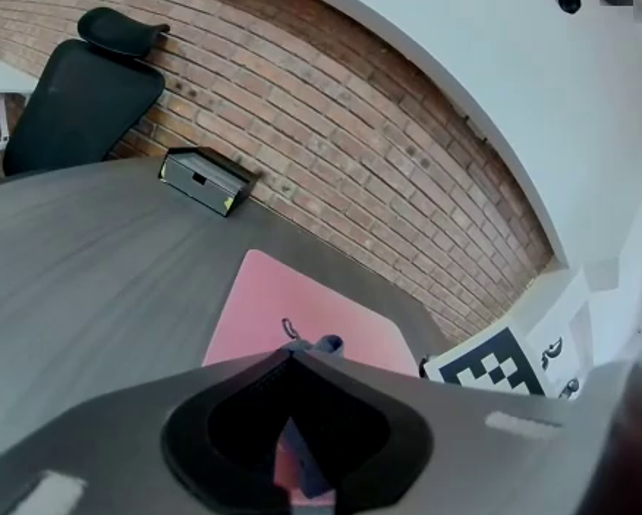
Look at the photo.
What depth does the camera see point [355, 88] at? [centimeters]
58.8 cm.

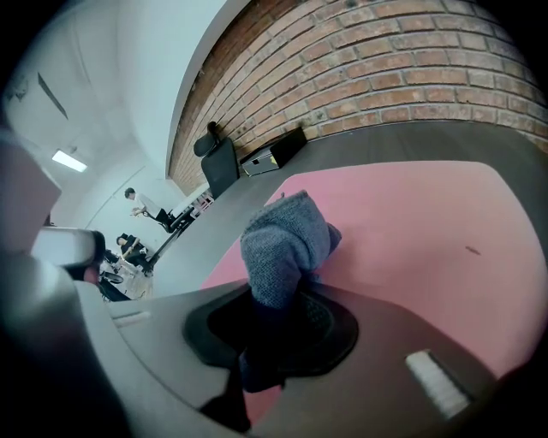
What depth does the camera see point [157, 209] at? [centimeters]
206.6 cm.

